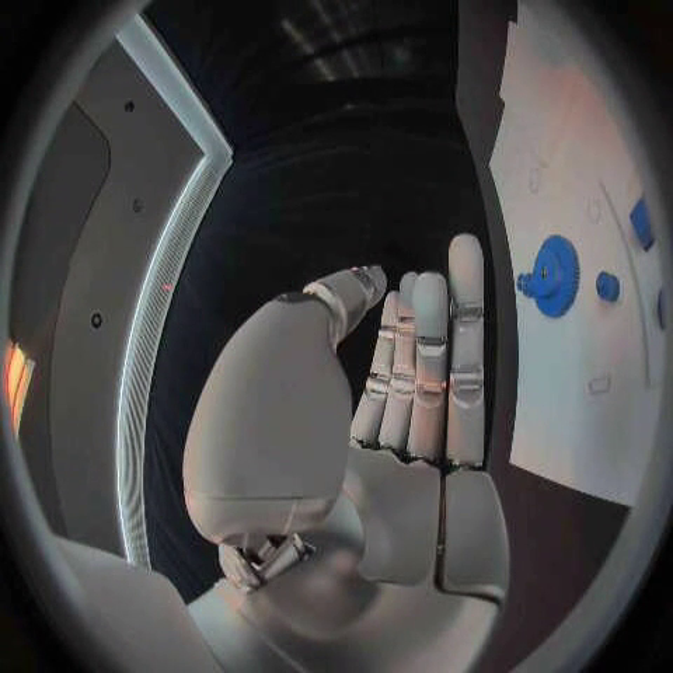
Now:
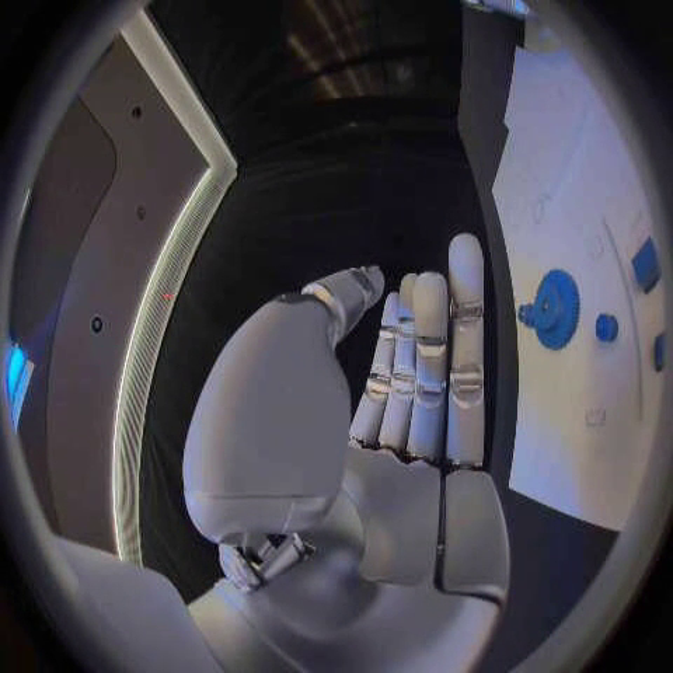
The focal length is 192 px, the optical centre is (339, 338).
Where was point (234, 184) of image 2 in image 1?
[230, 171]
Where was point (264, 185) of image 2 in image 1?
[260, 171]
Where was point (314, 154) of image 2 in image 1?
[311, 138]
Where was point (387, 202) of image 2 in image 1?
[385, 183]
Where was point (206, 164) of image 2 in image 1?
[201, 153]
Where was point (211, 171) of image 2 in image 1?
[206, 159]
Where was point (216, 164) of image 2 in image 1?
[211, 152]
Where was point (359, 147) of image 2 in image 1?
[356, 130]
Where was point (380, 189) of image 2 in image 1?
[378, 171]
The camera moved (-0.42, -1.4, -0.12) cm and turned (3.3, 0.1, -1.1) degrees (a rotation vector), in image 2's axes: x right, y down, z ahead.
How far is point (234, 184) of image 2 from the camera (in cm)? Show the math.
Match in image 1: (230, 171)
Lens distortion: too large to triangulate
Estimated depth: about 114.7 cm
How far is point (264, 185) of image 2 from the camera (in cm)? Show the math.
Match in image 1: (260, 171)
Lens distortion: too large to triangulate
Estimated depth: about 100.2 cm
